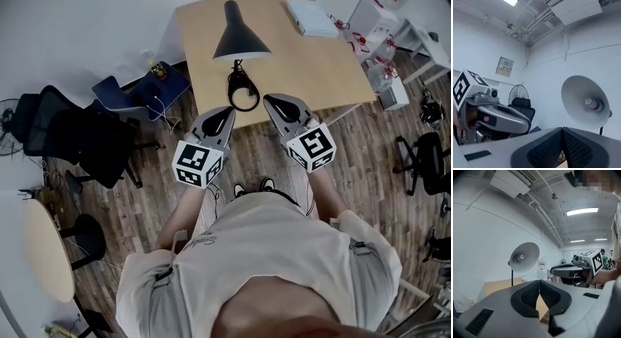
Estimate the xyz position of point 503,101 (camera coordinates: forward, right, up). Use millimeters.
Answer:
(2572, -1075, -538)

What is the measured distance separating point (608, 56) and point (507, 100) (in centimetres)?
281.6

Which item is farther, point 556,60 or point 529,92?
point 529,92

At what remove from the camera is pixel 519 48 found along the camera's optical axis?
9.376 feet

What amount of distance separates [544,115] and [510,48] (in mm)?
2353

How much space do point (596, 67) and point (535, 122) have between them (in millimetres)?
1755

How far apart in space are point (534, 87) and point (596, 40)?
1.783 metres

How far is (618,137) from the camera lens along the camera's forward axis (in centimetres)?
51.8

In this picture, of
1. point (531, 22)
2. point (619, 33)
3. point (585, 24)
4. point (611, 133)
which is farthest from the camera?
point (531, 22)

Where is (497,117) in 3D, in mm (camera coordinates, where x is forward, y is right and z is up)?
(138, -72, -56)

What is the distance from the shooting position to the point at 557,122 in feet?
4.415

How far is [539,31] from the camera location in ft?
7.987

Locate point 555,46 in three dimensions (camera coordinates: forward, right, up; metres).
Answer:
(1.924, 0.420, 0.959)

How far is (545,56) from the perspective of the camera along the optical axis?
2160mm

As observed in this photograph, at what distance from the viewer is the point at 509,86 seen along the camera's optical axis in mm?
2717

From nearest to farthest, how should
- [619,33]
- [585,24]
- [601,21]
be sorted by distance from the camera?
[619,33] → [601,21] → [585,24]

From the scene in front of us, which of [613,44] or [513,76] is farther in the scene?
[513,76]

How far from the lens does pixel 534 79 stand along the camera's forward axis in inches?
89.84

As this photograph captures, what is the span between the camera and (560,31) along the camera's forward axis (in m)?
1.928

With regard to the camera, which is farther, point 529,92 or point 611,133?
point 529,92

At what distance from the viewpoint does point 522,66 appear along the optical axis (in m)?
2.946

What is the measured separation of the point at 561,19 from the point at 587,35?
674 millimetres

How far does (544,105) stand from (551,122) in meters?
0.395
